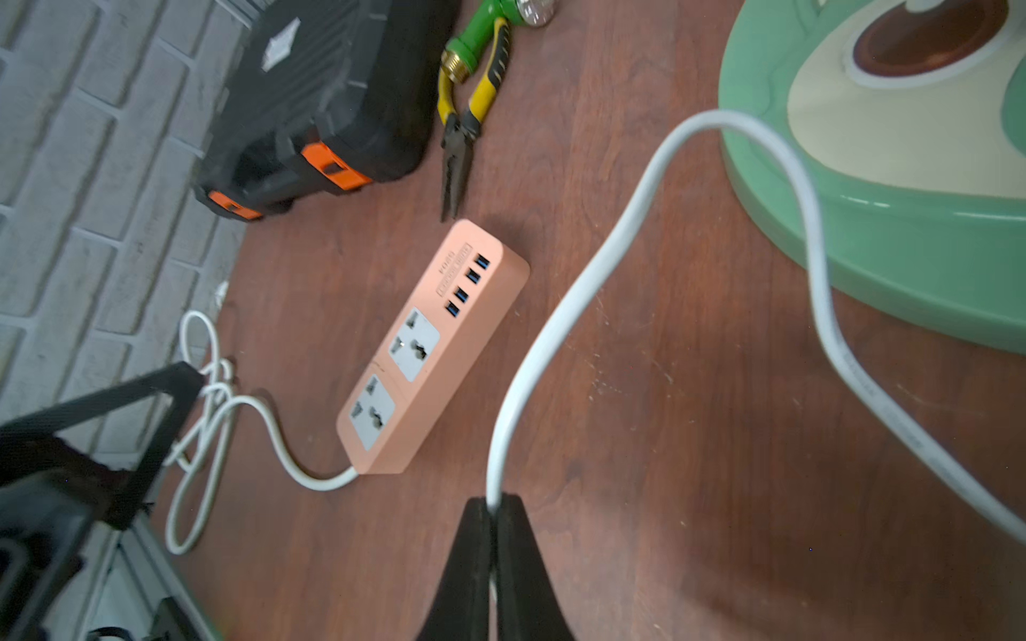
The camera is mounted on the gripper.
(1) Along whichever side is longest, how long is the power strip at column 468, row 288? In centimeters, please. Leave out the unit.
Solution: 15.7
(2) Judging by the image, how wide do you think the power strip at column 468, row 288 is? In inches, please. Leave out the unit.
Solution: 2.2
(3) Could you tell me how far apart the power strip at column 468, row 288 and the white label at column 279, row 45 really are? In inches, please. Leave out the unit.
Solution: 15.3
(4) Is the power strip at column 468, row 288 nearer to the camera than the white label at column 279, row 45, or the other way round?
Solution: power strip
